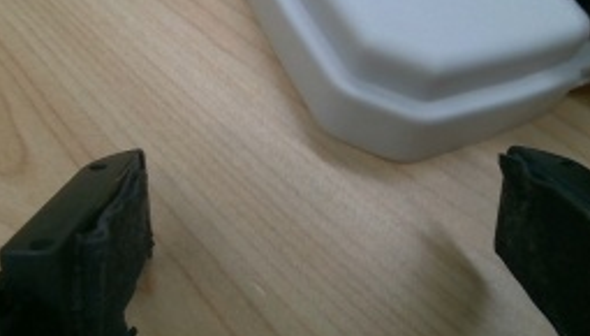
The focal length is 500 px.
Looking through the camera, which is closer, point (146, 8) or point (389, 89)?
point (389, 89)

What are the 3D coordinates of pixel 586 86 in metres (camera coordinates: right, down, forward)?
(0.080, -0.022, 0.138)

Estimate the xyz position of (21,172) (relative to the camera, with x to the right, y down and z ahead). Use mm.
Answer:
(-61, 1, 111)

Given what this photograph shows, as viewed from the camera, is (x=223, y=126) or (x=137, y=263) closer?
(x=137, y=263)

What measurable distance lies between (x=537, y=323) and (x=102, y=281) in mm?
91

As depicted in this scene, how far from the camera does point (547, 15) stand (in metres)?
0.108

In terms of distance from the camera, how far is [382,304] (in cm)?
10.8

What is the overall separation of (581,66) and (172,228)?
0.329 feet

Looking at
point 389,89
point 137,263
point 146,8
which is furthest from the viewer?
point 146,8

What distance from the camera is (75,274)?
0.064 meters

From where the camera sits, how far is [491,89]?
4.35 inches

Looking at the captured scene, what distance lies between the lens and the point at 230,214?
0.112 m

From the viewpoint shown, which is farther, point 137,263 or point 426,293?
point 426,293

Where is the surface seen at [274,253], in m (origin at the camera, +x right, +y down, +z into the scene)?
(-0.005, 0.018, 0.110)

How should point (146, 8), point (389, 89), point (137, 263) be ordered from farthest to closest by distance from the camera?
1. point (146, 8)
2. point (389, 89)
3. point (137, 263)

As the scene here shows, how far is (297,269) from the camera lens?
10.9 centimetres

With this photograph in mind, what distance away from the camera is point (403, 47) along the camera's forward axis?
101mm

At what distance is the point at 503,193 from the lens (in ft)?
0.301

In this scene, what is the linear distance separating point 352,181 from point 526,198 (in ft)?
0.139

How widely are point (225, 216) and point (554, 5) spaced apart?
0.280ft

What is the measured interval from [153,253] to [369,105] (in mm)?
56

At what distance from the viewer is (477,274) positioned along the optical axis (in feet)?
0.372

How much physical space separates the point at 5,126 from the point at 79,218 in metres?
0.065
